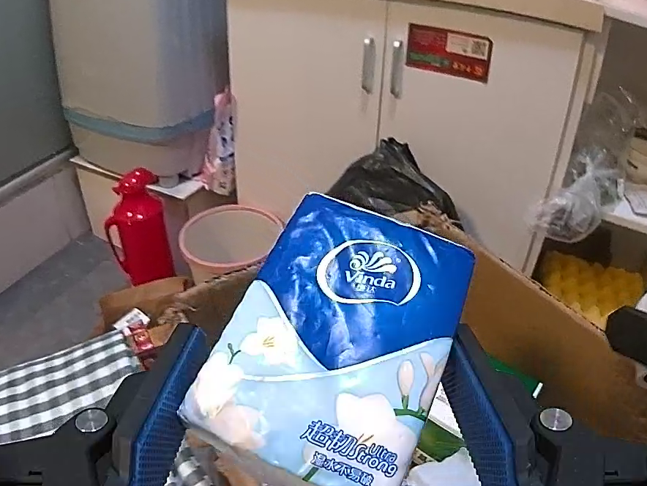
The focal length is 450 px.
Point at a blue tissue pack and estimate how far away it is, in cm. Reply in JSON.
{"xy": [320, 377], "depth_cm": 9.5}
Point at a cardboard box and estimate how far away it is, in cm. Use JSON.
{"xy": [520, 324], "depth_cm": 31.0}
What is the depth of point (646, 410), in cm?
22.1
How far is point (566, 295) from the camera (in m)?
0.92
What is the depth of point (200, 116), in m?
1.03
